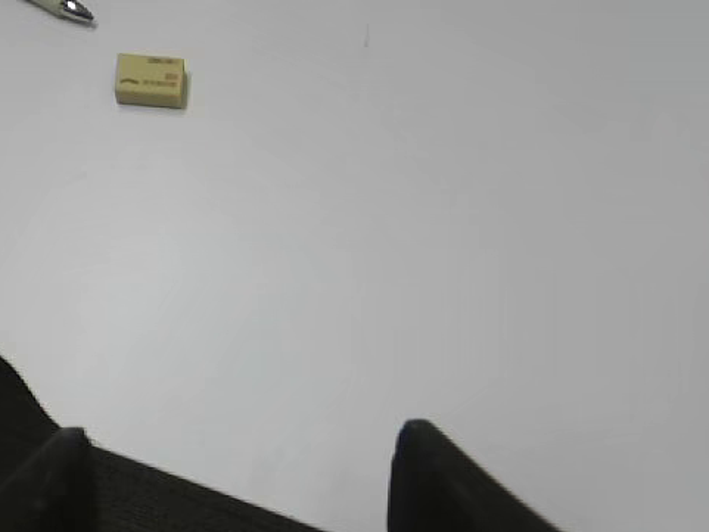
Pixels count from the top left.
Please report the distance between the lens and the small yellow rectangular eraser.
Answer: 13.5 inches
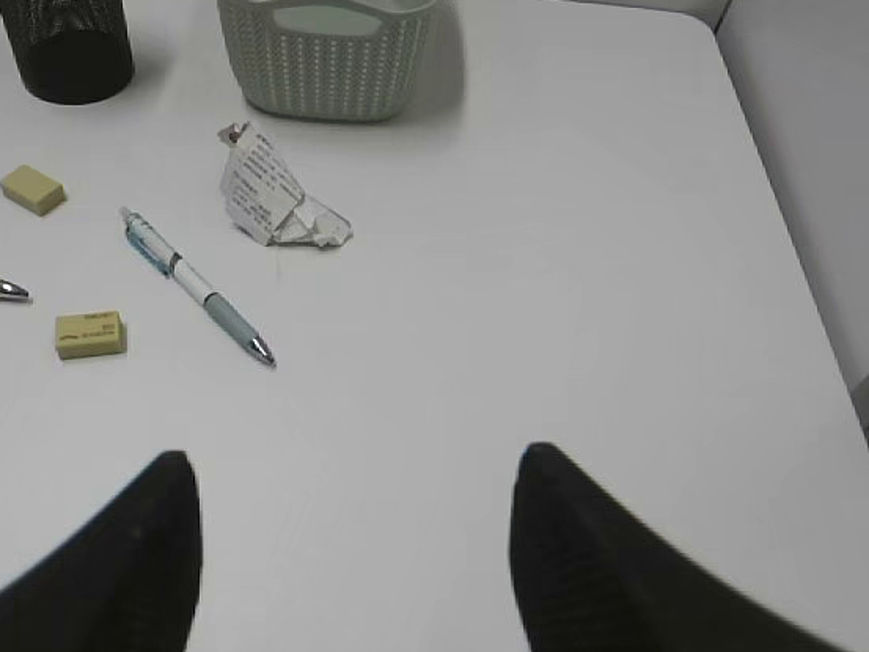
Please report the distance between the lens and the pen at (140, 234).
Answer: 17.7 inches
